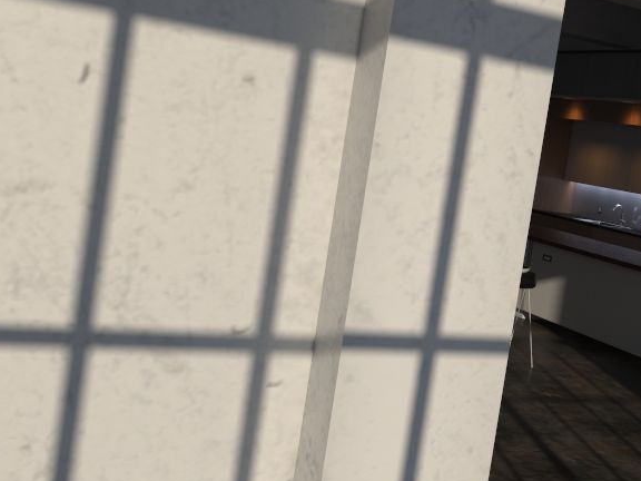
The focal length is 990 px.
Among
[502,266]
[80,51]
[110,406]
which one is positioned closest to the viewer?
[80,51]

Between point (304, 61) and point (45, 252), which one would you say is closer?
point (45, 252)

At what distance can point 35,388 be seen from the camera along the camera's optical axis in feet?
6.24

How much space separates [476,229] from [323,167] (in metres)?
0.35

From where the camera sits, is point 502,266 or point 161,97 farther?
point 502,266

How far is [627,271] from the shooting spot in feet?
30.6

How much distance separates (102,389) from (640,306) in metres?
7.97

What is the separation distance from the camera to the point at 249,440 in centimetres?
209

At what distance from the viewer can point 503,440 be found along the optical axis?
20.6 feet

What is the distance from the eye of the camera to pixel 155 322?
1969mm

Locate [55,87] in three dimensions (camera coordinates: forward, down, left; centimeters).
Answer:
(183, -28, 47)

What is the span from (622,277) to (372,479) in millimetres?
7868

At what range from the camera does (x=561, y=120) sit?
14465 mm

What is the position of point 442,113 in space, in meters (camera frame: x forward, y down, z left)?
(1.98, -0.26, -0.25)

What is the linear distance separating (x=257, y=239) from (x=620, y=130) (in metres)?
12.4

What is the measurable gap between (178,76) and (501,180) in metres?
0.69

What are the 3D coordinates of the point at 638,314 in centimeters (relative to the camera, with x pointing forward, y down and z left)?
(915, 71, -302)

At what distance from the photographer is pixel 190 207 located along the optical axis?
1.96 metres

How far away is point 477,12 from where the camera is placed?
1.97 metres

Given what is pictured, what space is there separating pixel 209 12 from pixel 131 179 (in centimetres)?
35

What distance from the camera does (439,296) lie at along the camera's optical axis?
2.05m

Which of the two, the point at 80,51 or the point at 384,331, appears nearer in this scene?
the point at 80,51

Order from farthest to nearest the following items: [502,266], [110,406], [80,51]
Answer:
1. [502,266]
2. [110,406]
3. [80,51]
